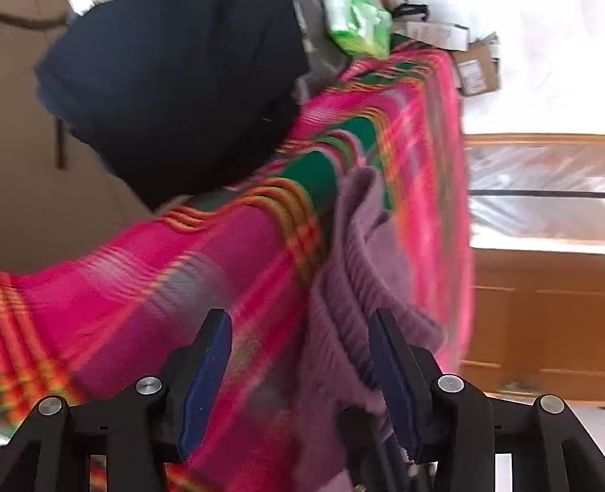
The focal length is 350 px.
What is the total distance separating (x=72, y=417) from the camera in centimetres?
6.5

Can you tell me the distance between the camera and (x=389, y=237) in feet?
0.724

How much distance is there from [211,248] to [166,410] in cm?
8.2

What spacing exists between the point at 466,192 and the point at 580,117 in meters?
0.993

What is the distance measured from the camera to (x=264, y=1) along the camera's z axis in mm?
257

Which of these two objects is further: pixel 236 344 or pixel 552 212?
pixel 552 212

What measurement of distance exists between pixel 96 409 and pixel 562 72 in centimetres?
159.6

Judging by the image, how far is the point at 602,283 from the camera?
1.371 meters

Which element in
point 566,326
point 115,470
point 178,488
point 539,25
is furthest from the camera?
point 566,326

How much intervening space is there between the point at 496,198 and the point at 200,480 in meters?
2.041

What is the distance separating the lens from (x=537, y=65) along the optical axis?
103.1cm

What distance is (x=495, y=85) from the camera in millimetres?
1109

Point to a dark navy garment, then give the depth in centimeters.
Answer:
(174, 74), 21.4 centimeters

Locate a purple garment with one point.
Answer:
(362, 245)

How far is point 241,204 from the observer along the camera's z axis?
18.2 centimetres

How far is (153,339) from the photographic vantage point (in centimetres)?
12.0

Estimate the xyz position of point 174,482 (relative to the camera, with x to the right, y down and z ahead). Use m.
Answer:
(-0.057, 0.106, 0.123)

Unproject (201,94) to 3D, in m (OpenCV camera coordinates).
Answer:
(-0.076, -0.112, 0.237)

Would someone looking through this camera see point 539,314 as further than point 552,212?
No
